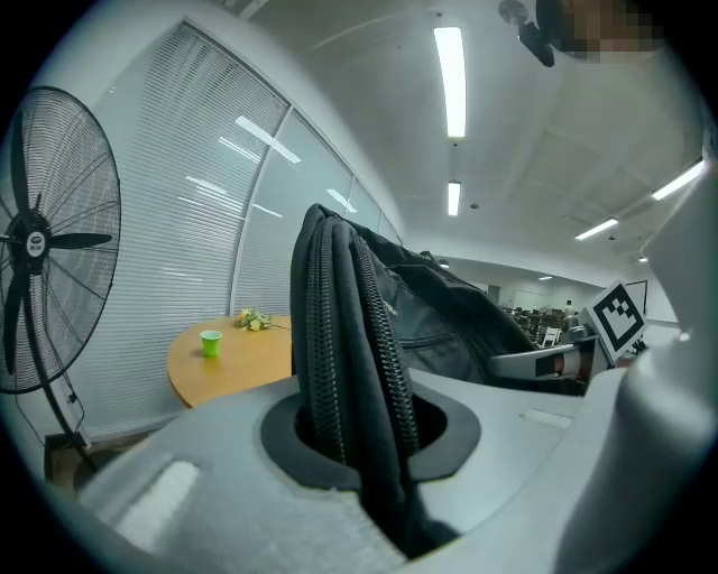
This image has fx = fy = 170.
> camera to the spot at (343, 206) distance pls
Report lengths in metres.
From the lens, the spot at (343, 206) is about 1.890 metres away.
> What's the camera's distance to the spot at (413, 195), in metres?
In camera coordinates, the spot at (413, 195) has a depth of 3.388 metres.
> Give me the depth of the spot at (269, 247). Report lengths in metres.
The spot at (269, 247) has a depth from the camera of 1.158 metres.
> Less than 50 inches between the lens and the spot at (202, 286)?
yes
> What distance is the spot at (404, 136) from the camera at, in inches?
From the viewpoint of this photo, the spot at (404, 136) is 87.3 inches away.
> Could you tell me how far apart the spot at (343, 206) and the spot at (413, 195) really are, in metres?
From the spot at (343, 206) to the spot at (413, 195) it is 2.277 metres.
